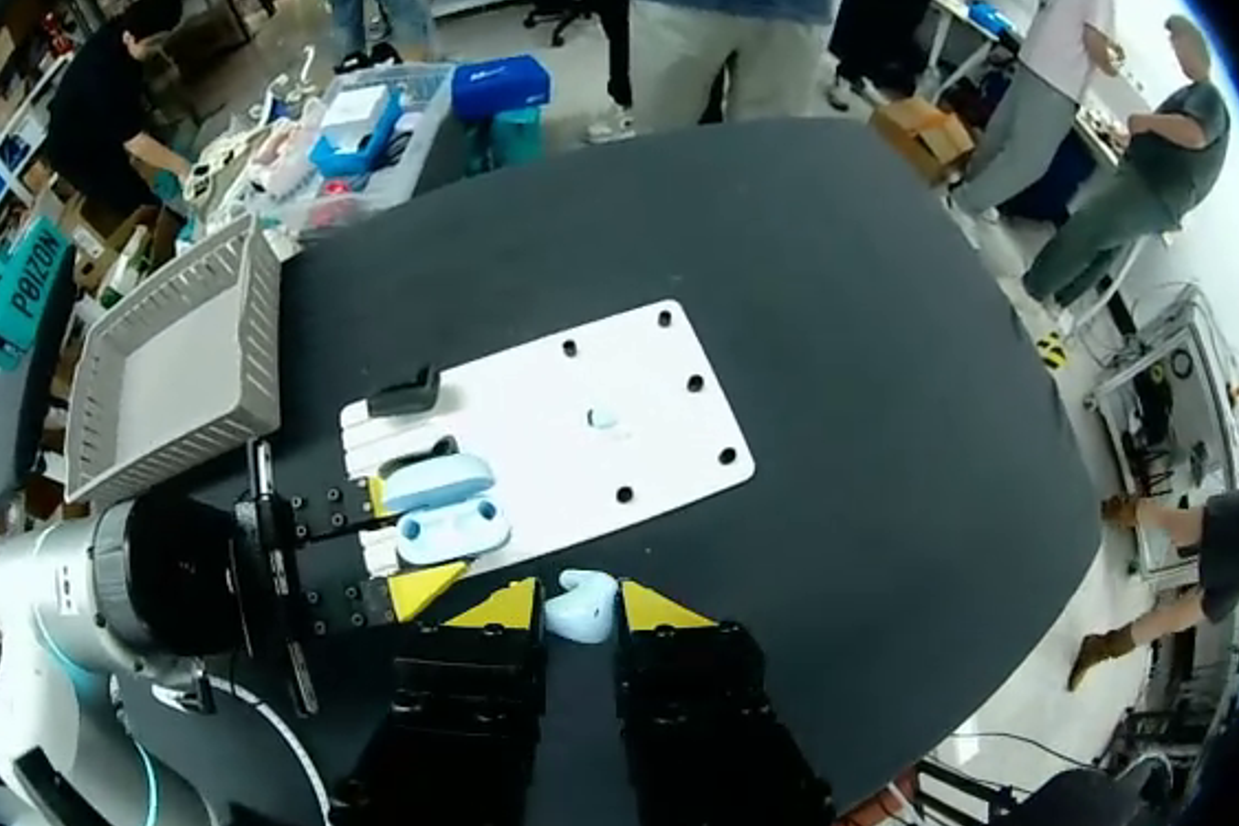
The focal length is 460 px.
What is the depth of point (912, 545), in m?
0.303
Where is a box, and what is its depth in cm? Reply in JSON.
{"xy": [927, 135], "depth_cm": 129.5}
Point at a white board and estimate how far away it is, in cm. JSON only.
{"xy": [599, 410], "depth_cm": 33.1}
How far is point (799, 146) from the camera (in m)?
0.466
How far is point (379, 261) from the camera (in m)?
0.422
